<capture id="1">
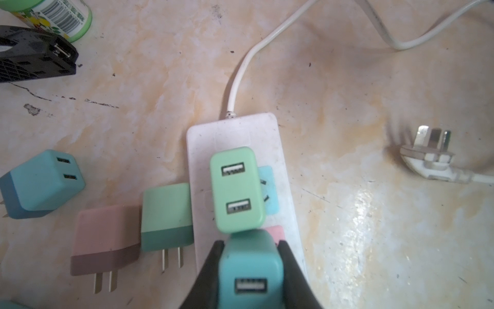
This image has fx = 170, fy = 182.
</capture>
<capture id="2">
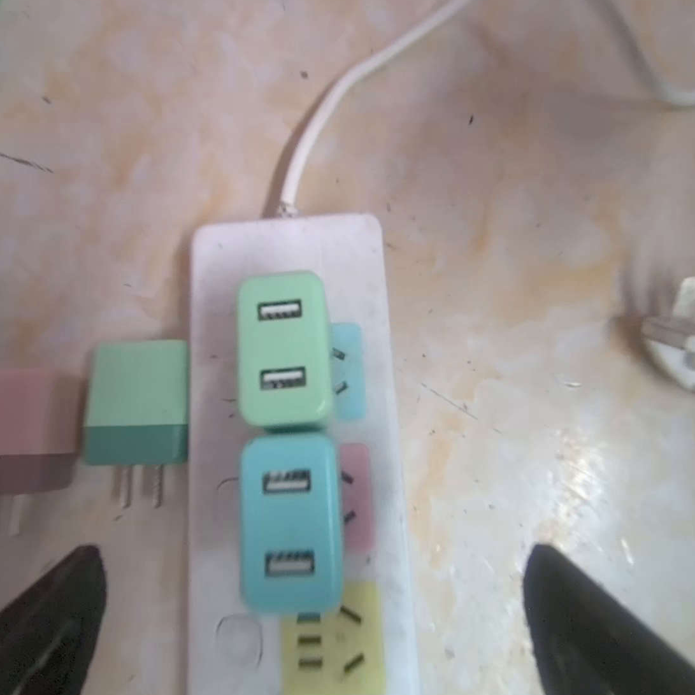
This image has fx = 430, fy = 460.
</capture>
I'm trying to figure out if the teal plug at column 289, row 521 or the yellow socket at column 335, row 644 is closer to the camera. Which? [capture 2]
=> the teal plug
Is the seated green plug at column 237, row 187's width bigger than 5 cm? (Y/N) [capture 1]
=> N
